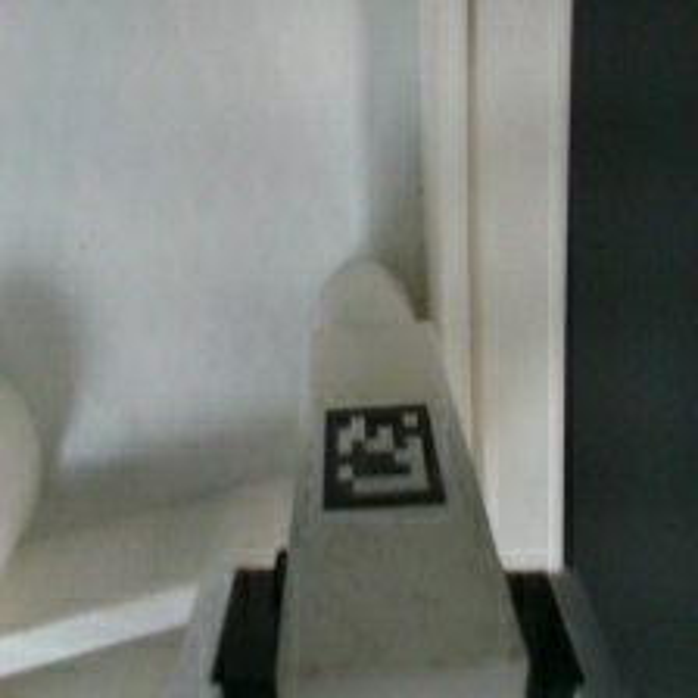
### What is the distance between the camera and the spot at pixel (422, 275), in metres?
0.145 metres

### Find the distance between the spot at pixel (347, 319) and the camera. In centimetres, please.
13.8 centimetres

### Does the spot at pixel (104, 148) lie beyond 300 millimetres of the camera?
Nope

